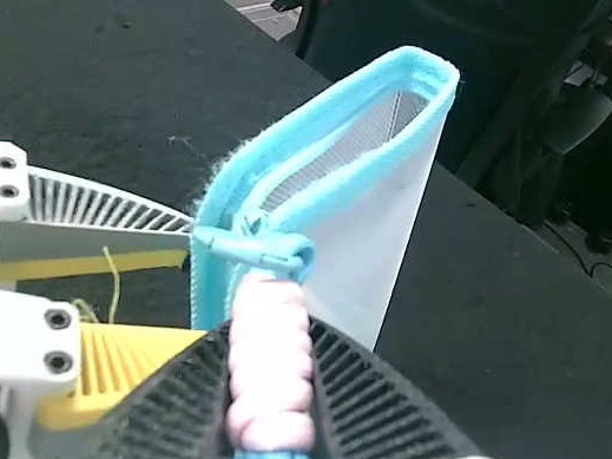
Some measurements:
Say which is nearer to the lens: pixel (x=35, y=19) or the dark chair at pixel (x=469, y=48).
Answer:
Pixel (x=35, y=19).
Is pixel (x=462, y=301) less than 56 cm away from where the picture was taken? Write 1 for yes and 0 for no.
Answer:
1
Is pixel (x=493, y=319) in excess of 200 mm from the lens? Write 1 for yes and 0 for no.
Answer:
1
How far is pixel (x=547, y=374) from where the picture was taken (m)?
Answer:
0.361 m.
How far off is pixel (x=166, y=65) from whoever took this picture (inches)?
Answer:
18.5 in.
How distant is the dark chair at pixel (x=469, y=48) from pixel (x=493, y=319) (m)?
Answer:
0.417 m.
